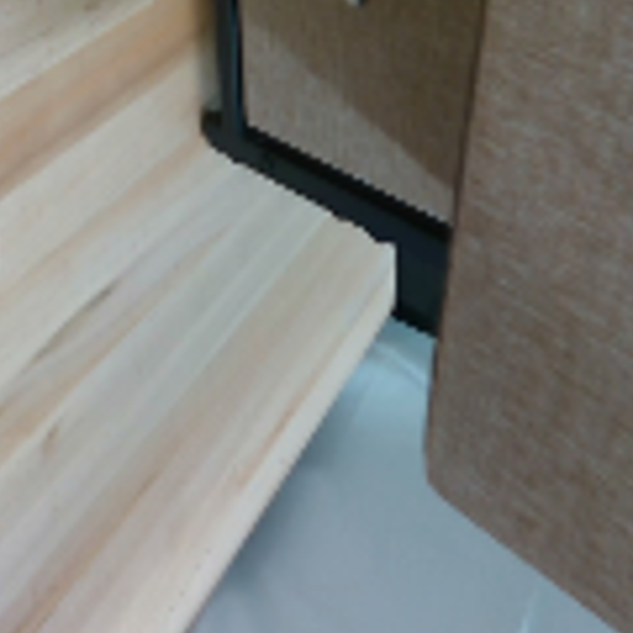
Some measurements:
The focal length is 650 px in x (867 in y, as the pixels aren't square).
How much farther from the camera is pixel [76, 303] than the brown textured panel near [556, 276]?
18.8cm.

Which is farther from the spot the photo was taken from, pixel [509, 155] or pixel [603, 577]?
Pixel [603, 577].

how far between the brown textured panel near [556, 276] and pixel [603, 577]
8.7cm.

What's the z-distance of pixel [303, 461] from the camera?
70.8cm.

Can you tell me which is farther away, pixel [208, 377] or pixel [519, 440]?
Pixel [208, 377].

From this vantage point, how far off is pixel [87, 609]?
45.9cm.

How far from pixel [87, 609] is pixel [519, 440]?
34.9cm.

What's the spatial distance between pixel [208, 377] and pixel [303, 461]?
22.3cm.

